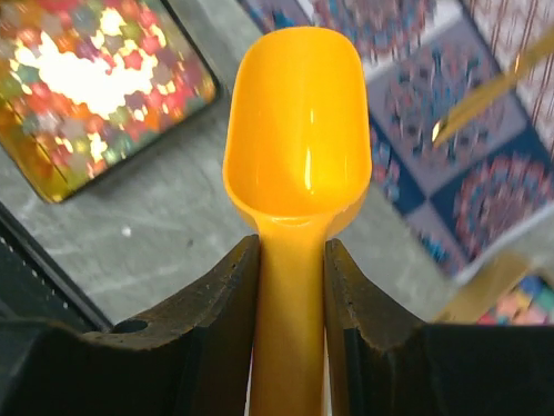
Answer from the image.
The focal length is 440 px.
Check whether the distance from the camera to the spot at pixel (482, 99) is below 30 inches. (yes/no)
yes
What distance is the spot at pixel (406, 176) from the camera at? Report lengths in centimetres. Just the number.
38.1
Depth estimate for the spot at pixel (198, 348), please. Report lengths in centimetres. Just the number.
6.9
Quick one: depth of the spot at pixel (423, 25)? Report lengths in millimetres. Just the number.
367
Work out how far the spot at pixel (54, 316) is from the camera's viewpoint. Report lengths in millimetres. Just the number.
432
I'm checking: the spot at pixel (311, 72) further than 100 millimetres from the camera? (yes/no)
yes
